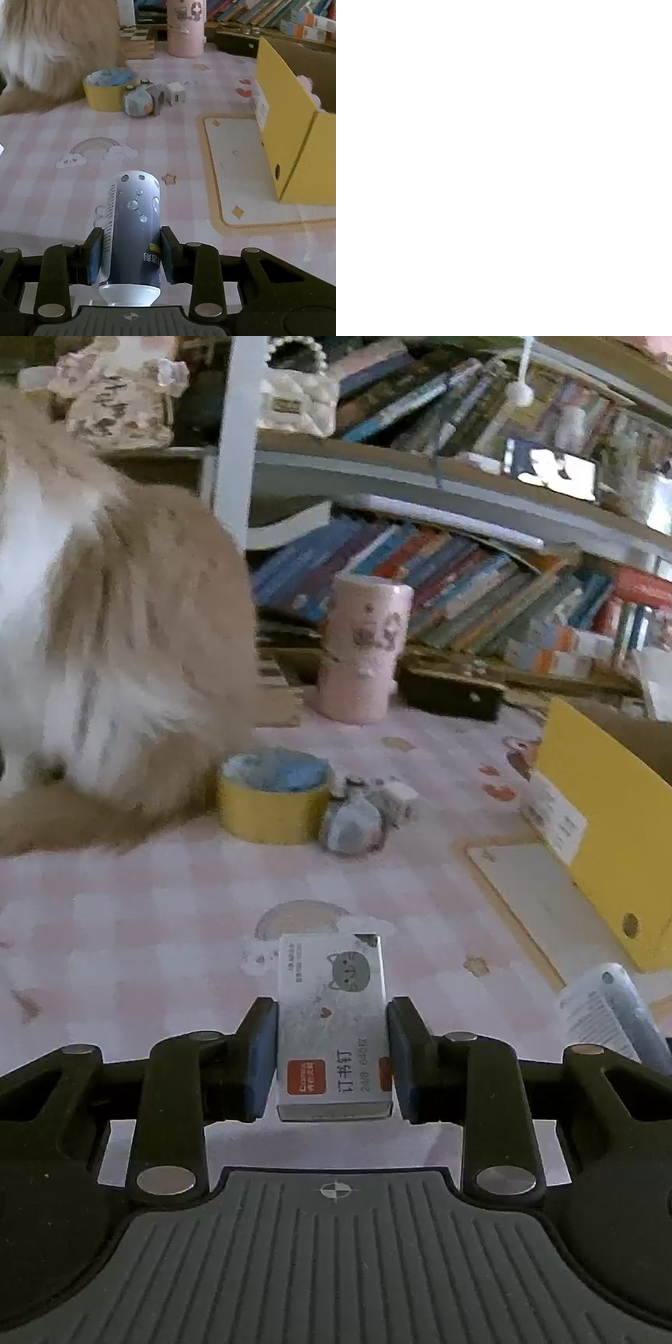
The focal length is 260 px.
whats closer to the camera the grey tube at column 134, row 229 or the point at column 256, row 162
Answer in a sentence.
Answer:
Of the point at column 256, row 162 and the grey tube at column 134, row 229, the one nearer the lens is the grey tube at column 134, row 229.
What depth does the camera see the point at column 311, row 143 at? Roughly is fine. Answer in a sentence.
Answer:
The distance from the camera to the point at column 311, row 143 is 21 cm.
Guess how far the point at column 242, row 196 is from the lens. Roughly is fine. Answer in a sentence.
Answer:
The point at column 242, row 196 sits 28 cm from the camera.
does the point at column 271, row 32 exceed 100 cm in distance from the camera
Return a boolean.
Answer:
False
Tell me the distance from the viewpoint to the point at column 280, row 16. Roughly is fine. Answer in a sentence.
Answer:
Relative to the camera, the point at column 280, row 16 sits at a depth of 66 cm.
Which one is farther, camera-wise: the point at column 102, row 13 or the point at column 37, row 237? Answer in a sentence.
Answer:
Of the two, the point at column 102, row 13 and the point at column 37, row 237, the farther is the point at column 102, row 13.
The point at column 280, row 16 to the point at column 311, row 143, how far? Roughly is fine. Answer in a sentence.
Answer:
The distance separating the point at column 280, row 16 and the point at column 311, row 143 is roughly 66 cm.
